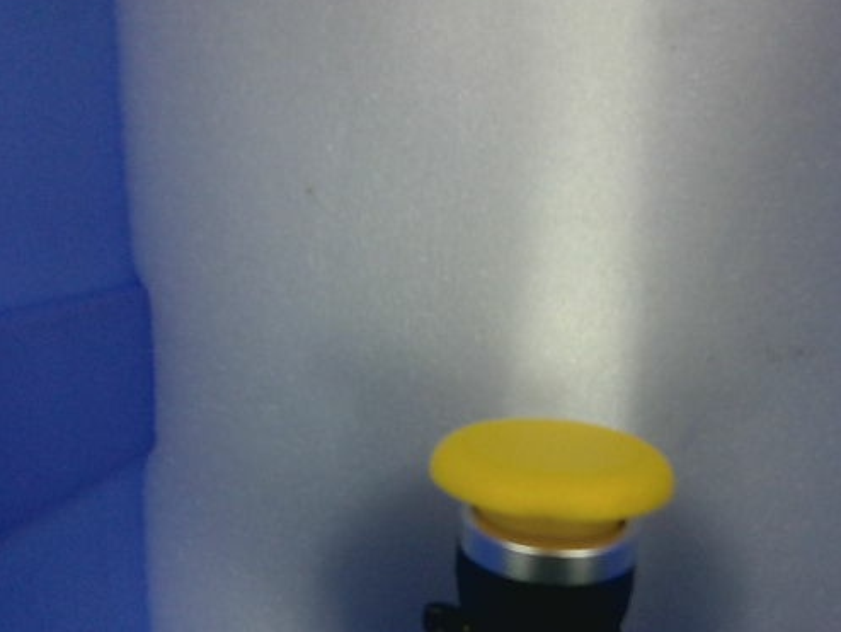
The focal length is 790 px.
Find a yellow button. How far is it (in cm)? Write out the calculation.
Pixel: (550, 477)
Opposite edges: (430, 467), (671, 491)
Size in the image = √((671 - 430)² + (491 - 467)²) = 242 px
Real size ≈ 4.7 cm
Depth = focal length × real size / size in the image = 790 × 4.7 / 242 = 15.3 cm
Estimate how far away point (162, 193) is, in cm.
17.5
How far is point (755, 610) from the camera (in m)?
0.187
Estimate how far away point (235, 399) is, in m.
0.185
